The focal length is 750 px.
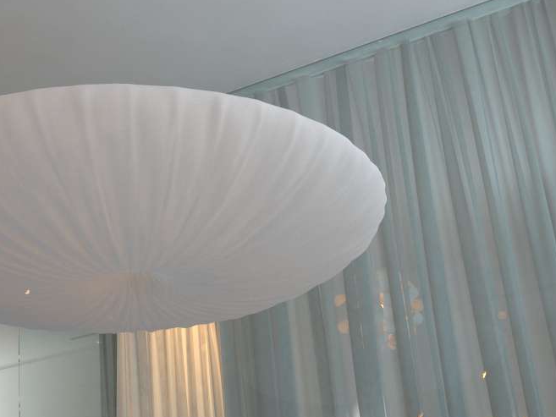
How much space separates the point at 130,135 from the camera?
59.9 inches

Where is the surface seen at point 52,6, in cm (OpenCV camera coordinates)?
(-87, -77, 302)

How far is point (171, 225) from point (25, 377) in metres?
2.30

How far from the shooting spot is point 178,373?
3.28m

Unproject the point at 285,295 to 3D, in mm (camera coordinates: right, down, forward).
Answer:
(24, 271, 2324)

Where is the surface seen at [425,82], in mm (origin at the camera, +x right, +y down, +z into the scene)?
(621, -525, 3254)

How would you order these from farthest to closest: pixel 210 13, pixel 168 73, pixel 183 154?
pixel 168 73, pixel 210 13, pixel 183 154

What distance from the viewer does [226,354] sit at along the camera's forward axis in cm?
321

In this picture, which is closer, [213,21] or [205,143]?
[205,143]

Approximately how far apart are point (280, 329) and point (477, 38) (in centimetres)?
146

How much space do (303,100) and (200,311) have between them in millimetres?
1466

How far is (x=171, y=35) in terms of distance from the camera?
3250 millimetres

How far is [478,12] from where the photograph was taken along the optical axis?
128 inches

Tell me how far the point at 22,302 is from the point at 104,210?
594 millimetres

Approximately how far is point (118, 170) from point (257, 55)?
77.7 inches

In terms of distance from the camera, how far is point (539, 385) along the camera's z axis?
2640 mm

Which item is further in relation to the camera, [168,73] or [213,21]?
[168,73]

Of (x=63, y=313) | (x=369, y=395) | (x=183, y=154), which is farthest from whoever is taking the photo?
(x=369, y=395)

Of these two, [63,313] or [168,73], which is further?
[168,73]

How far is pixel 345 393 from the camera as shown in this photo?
2927 millimetres

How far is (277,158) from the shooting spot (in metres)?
1.66

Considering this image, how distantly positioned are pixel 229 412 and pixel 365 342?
2.17 feet

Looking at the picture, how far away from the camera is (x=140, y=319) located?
2.31 m
